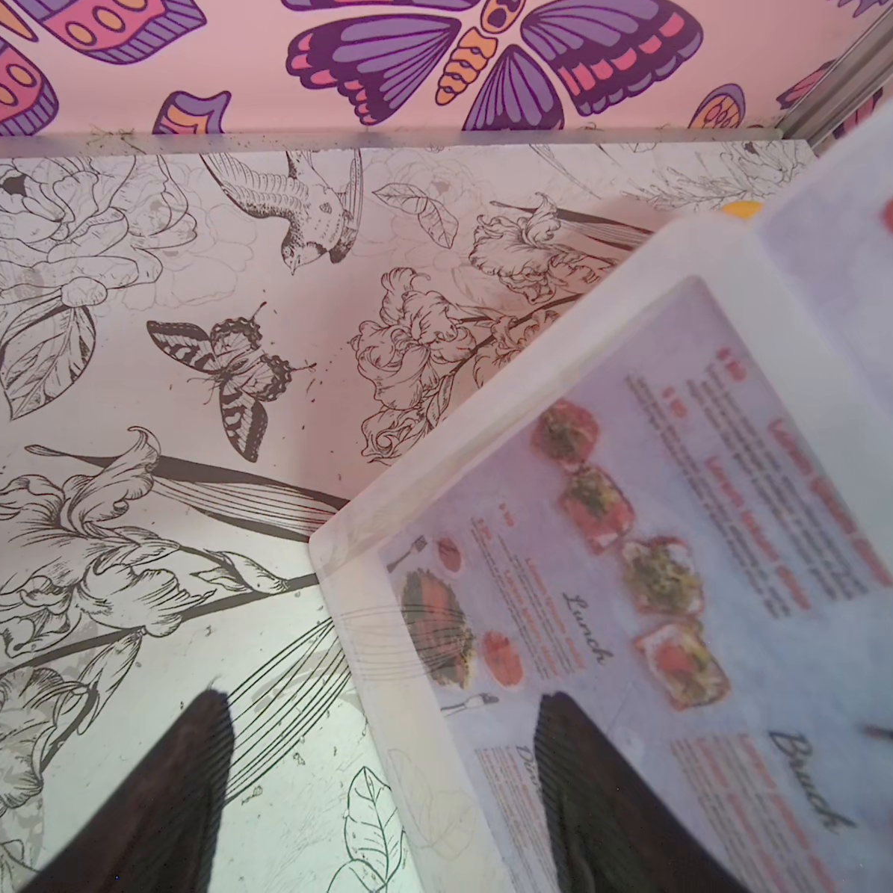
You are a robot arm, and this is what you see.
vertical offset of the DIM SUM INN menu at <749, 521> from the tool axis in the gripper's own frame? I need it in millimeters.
Shift 31 millimeters up.
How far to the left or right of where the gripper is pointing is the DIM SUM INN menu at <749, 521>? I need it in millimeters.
Just about 69 millimeters right.
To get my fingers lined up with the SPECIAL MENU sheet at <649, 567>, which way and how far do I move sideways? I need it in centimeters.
Estimate: 5.9 centimeters right.
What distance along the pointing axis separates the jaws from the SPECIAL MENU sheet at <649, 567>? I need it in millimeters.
Something like 26 millimeters.
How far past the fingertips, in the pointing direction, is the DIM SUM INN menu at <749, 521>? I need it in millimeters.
I'd say 16 millimeters.
